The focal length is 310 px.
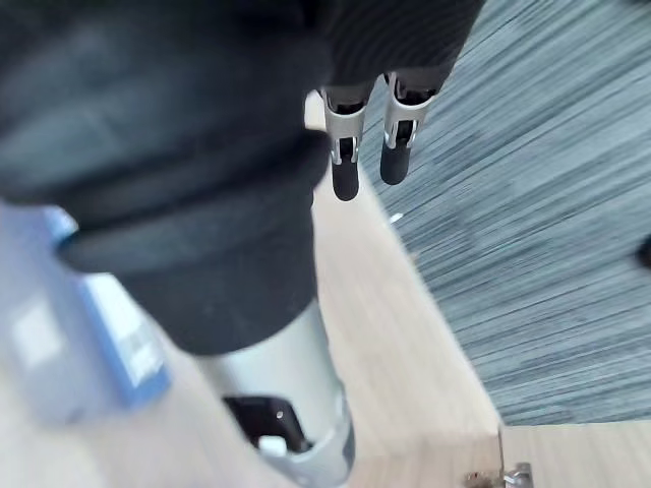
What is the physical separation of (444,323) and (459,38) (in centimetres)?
55.6

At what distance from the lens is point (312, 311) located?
69 mm

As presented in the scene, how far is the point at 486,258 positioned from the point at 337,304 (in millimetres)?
295

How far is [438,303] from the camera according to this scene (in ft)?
1.992

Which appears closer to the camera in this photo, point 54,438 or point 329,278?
point 54,438

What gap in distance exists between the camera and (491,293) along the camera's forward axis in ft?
1.826

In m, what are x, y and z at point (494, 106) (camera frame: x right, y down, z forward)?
(0.290, -0.245, 0.502)

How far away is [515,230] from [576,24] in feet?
1.005

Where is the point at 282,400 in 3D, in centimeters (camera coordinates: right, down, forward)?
(-0.8, 3.3, 7.0)

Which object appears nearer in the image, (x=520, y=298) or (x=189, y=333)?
(x=189, y=333)

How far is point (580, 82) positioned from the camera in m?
0.444

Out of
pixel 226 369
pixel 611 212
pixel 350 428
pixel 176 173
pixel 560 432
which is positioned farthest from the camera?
pixel 560 432

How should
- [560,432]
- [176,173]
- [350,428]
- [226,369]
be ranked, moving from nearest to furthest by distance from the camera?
1. [176,173]
2. [226,369]
3. [350,428]
4. [560,432]

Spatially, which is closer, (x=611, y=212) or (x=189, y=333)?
(x=189, y=333)

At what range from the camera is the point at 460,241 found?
566 millimetres

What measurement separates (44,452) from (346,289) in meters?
0.496

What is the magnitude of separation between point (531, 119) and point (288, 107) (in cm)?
58.5

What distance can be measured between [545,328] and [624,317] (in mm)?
105

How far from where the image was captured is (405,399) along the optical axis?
0.608m

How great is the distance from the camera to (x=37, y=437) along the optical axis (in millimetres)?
346

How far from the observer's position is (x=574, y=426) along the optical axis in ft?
1.780

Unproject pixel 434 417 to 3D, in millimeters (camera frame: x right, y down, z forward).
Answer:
(223, 308, 585)

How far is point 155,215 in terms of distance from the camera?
4.6 centimetres
